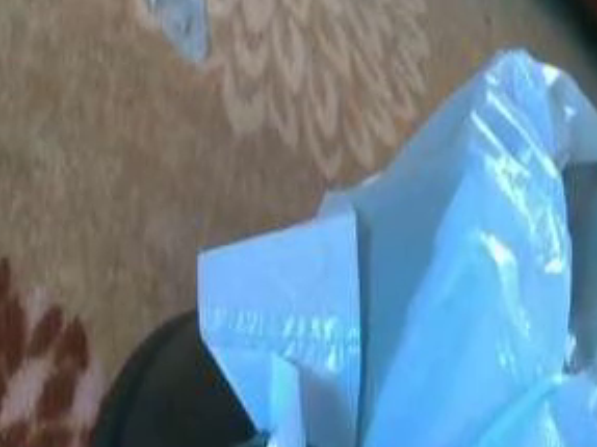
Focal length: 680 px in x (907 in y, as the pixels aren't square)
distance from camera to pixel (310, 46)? Approx. 63.4 centimetres.
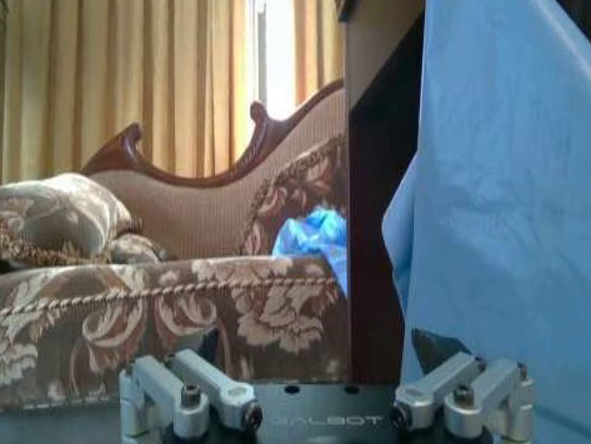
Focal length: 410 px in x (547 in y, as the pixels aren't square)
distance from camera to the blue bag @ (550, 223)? Approx. 19.0 centimetres.
